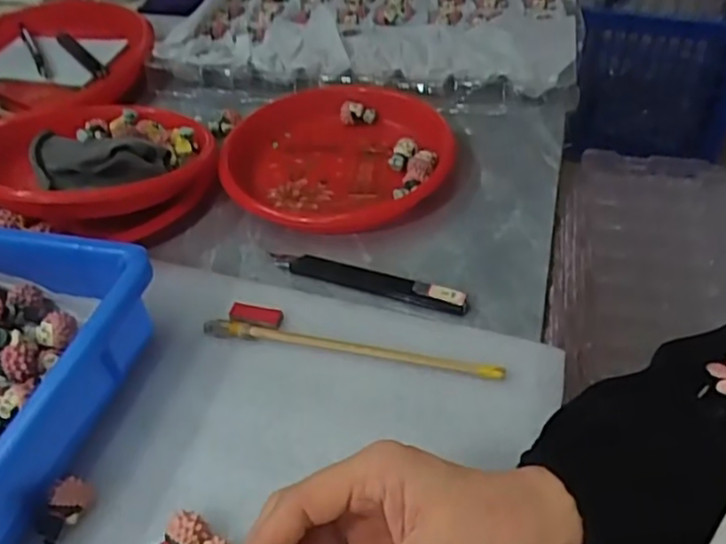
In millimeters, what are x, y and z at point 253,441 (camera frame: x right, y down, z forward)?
(-60, 93, 358)

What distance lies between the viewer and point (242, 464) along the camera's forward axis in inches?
13.66

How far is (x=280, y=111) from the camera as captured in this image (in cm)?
58.0

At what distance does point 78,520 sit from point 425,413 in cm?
18.5

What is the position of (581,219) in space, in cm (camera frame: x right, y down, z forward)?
(29.7, -7.1, 89.1)

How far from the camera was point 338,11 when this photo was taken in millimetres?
682

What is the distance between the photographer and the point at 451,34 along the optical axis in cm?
62.2

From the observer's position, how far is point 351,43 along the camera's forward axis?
2.052ft

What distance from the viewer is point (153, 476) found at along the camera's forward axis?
0.346 meters

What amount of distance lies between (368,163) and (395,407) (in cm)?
23.5

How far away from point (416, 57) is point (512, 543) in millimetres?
466

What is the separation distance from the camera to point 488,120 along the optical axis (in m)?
0.576

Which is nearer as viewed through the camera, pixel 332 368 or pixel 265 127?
pixel 332 368

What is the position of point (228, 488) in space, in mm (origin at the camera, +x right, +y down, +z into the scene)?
(-69, 112, 338)

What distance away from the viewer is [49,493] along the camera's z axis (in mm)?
325

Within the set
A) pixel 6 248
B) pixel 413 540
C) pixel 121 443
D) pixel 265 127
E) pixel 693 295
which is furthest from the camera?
pixel 693 295

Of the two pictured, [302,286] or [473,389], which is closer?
[473,389]

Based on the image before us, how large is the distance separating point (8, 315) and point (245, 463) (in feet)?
0.576

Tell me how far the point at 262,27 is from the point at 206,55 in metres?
0.078

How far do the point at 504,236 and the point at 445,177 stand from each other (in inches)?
2.55

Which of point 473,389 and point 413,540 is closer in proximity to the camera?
point 413,540

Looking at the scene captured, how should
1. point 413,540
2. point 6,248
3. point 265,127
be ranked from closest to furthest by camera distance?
point 413,540
point 6,248
point 265,127

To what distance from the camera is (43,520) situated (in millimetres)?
319
